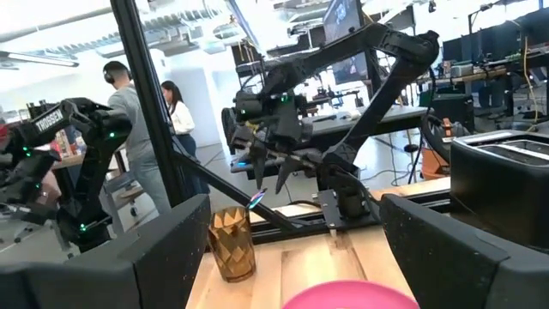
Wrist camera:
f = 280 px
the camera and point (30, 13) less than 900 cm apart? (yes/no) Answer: yes
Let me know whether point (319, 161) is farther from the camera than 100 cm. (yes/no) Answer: no
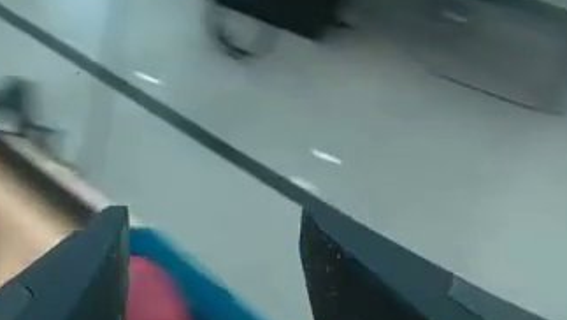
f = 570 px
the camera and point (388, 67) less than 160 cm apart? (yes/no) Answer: no
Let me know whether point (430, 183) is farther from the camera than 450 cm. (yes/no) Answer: no
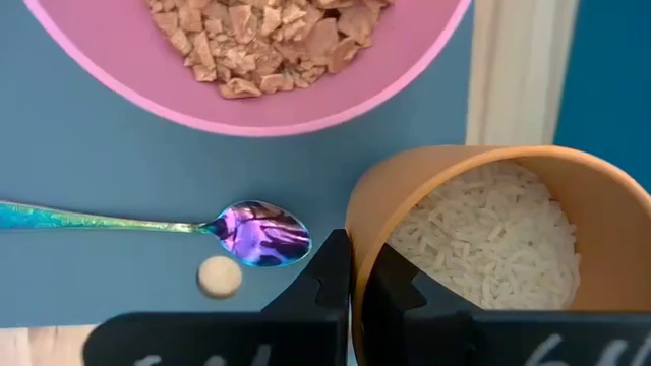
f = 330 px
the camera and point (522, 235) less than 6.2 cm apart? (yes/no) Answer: no
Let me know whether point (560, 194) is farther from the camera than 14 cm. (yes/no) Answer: no
